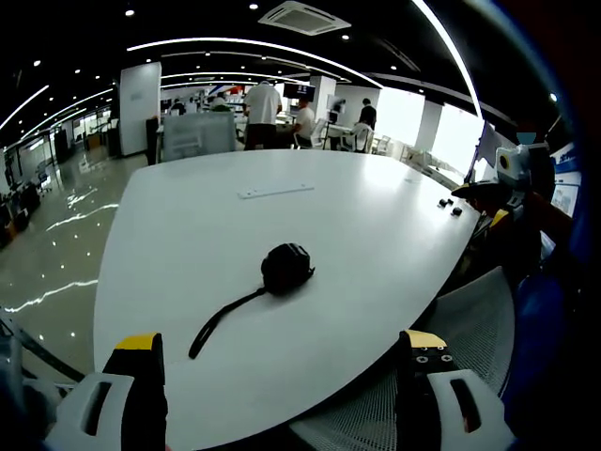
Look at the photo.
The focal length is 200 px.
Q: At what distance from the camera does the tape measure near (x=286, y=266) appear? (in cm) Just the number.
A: 32.6
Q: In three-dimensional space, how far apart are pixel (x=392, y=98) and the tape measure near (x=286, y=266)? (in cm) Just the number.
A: 648.7
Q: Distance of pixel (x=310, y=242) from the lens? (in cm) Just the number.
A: 47.8
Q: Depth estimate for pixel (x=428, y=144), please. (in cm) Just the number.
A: 389.0
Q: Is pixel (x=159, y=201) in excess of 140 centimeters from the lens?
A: No.
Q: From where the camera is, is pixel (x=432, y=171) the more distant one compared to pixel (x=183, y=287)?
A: Yes.
